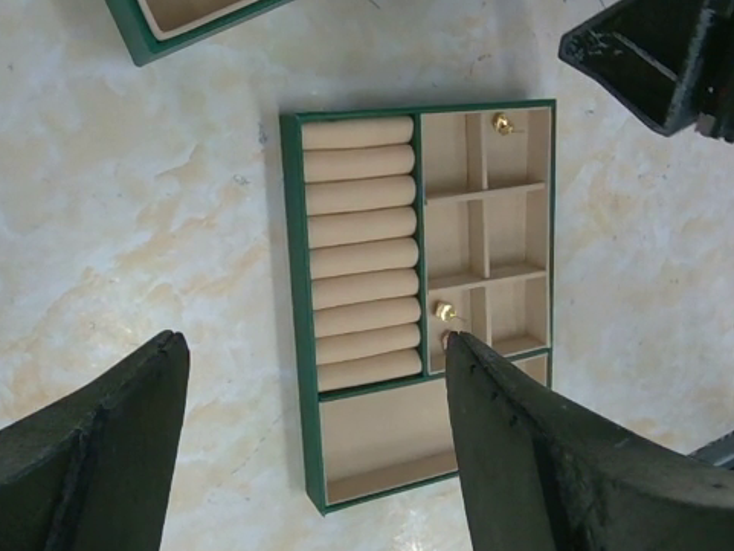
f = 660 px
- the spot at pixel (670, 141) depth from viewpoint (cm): 44.7
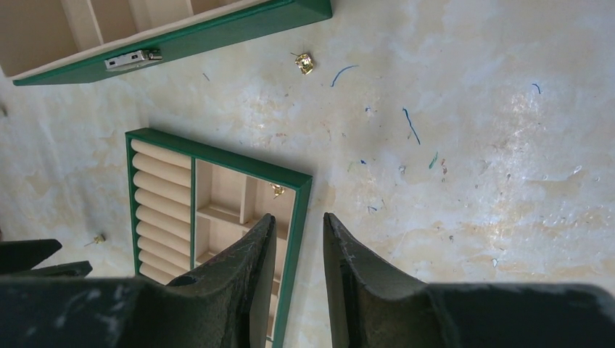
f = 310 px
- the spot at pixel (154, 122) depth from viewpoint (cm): 26.7
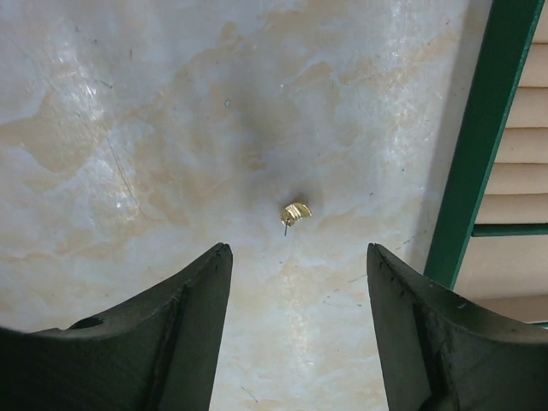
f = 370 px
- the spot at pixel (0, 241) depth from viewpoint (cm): 17.1
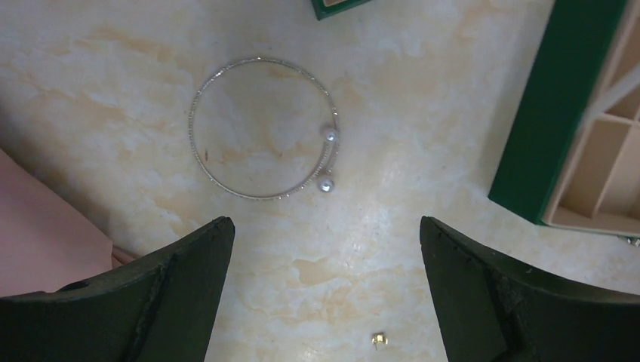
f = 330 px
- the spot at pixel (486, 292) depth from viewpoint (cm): 8.7
